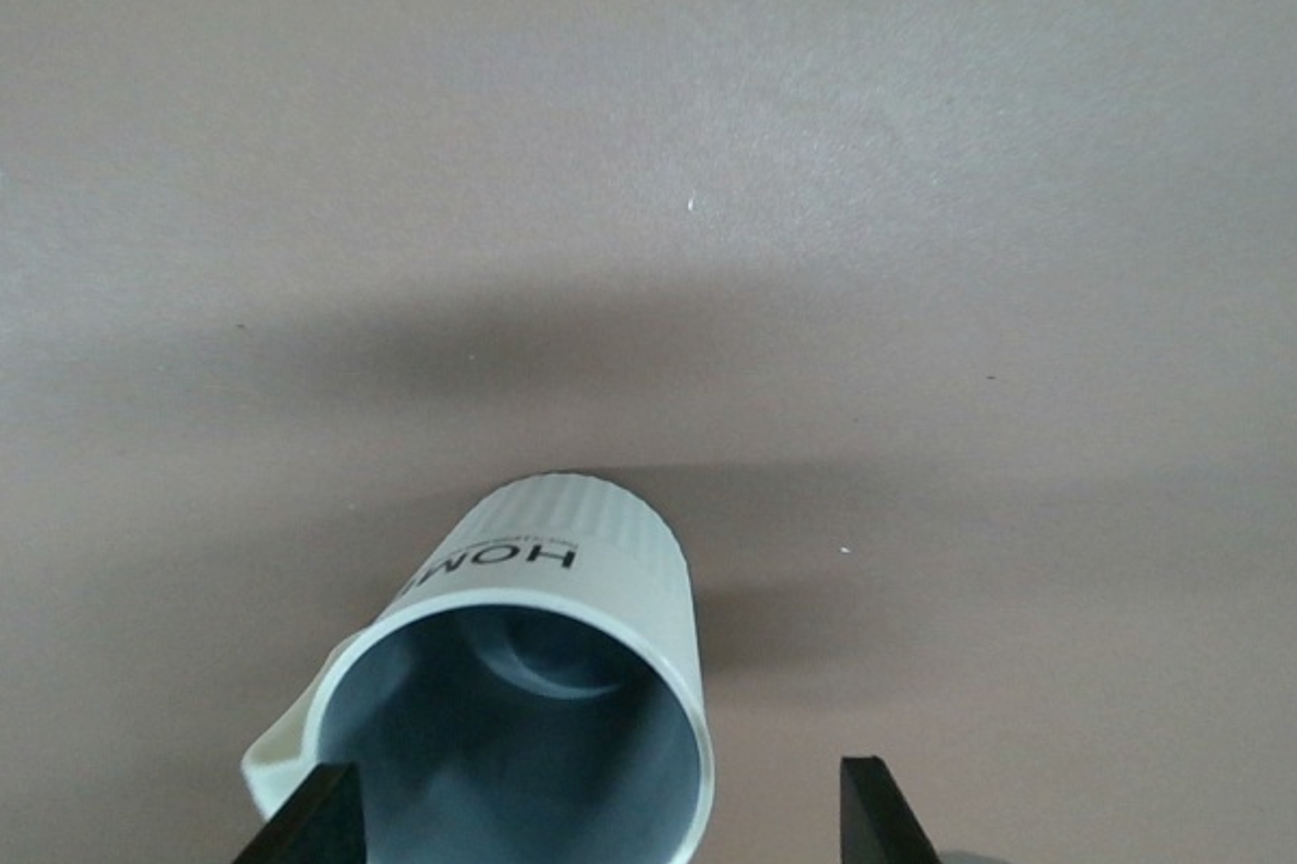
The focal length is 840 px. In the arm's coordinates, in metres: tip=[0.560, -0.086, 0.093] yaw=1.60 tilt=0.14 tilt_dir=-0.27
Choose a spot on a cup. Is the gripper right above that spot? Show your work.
Cup: pixel (516, 715)
Where the gripper would land: (634, 582)
Gap right in the image ≈ -0.035 m
Gap up in the image ≈ -0.034 m
Image right, in the arm's axes = (cos(yaw), sin(yaw)) = (cos(1.60), sin(1.60)) = (-0.029, 1.000)
Image up, in the arm's axes = (-sin(yaw), cos(yaw)) = (-1.000, -0.029)
Move = gap right × image right + gap up × image up = -0.035 × (-0.029, 1.000) + (-0.034) × (-1.000, -0.029) = (0.035, -0.034) m
New position = tip + move = (0.560, -0.086) + (0.035, -0.034) = (0.595, -0.120) m
Length of the move = √(0.035² + (-0.034)²) = 0.049 m
Lined up (within 0.02 m)? 0.049 ≥ 0.02, so no
